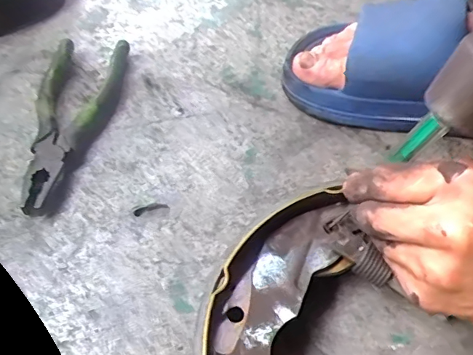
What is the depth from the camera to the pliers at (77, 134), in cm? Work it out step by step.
Opposite edges: (72, 41), (23, 213)
Physical span across the line of sight ≈ 15.4 cm
Span in the image = √((72 - 23)² + (213 - 41)²) = 179 px
Focal length ≈ 490 px
Depth = focal length · physical span / span in the image = 490 · 15.4 / 179 = 42.2 cm
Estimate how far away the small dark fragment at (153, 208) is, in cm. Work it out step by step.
Opposite edges: (132, 213), (166, 204)
Physical span across the line of sight ≈ 2.7 cm
Span in the image = √((166 - 132)² + (213 - 204)²) = 35 px
Depth = focal length · physical span / span in the image = 490 · 2.7 / 35 = 37.8 cm
